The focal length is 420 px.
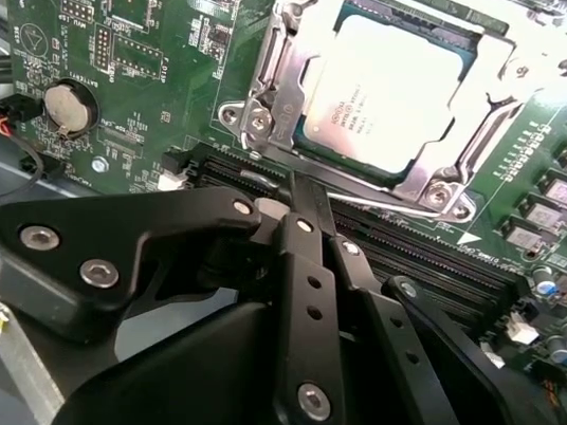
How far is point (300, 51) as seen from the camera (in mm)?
137

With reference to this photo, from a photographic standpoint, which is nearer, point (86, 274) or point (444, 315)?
point (86, 274)

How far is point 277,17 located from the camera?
134mm

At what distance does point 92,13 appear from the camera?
15.4 centimetres

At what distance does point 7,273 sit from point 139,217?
0.03 m

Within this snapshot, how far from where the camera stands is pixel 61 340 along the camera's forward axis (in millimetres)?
69

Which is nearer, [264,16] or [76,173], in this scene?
[264,16]

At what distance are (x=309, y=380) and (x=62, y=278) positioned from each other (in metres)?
0.04

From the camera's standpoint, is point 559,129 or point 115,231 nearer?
point 115,231

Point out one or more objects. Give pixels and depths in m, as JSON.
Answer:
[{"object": "cpu", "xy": [388, 91], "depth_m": 0.136}, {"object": "round coin battery", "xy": [72, 107], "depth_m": 0.170}]

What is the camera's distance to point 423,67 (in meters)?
0.13

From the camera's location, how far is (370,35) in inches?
5.07

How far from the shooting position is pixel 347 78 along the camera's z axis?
0.450 feet

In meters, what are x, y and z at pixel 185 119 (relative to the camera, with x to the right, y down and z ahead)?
(-0.039, -0.037, 0.168)

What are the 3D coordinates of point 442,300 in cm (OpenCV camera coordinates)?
(6.7, 3.8, 17.9)

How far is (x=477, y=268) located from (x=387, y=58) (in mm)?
91

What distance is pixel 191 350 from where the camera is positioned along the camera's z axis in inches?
2.81

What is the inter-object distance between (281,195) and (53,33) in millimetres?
111
